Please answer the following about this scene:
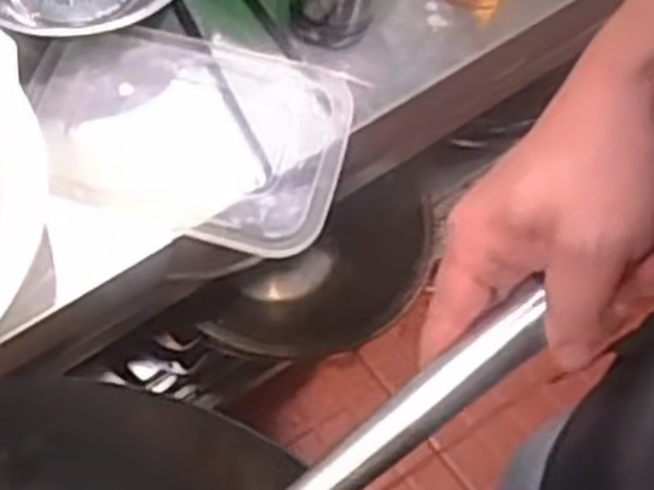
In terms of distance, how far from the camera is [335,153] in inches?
25.66

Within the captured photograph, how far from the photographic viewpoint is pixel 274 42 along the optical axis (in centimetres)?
68.7

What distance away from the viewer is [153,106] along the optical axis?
661 millimetres

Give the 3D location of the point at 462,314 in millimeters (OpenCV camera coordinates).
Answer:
(51, 28, 434)

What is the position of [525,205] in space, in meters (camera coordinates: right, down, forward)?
(0.071, -0.016, 0.408)

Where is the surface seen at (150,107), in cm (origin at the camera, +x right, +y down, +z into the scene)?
(-12.3, -9.5, 66.1)

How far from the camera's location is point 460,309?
0.433 meters

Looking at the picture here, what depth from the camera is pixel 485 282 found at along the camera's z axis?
1.408 ft

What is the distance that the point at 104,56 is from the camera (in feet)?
2.149

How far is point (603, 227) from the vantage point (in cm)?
40.1

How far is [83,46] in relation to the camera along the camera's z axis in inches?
25.49

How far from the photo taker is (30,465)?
531mm
